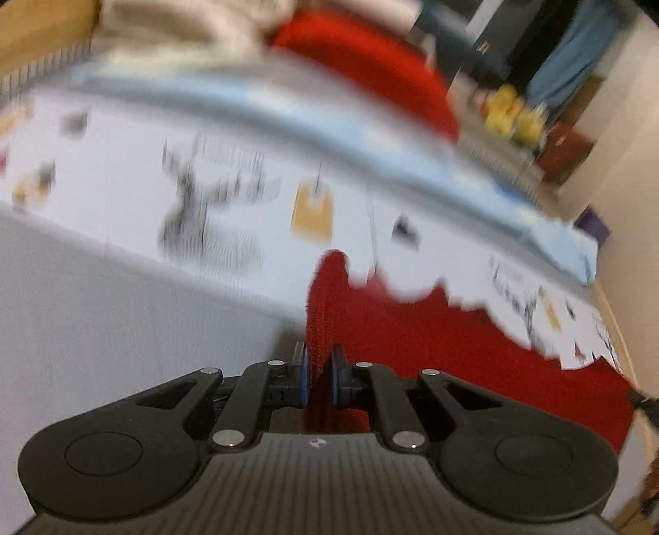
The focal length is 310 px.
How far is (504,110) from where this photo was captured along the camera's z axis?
48.58 inches

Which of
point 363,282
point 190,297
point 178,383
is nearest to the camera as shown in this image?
point 178,383

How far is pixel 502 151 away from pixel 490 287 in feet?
3.65

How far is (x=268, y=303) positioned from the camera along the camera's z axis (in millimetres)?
331

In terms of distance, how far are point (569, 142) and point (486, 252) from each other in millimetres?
1279

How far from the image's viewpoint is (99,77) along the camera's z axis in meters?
0.47

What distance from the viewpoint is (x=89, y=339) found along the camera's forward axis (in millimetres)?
219

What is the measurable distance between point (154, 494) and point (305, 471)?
0.03 meters

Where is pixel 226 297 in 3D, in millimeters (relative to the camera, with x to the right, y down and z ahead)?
(-100, 24, 314)

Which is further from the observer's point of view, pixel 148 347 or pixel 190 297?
pixel 190 297

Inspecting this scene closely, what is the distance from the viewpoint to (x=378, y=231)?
503 millimetres

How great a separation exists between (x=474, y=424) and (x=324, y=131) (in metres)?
0.69

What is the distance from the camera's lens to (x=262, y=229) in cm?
39.9

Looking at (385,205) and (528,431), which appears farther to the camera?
(385,205)

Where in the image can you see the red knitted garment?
[453, 350]

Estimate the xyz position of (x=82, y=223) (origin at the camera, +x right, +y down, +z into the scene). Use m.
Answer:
(-0.285, -0.061, 0.283)

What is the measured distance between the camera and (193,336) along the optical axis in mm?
271

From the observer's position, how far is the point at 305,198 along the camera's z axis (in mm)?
480
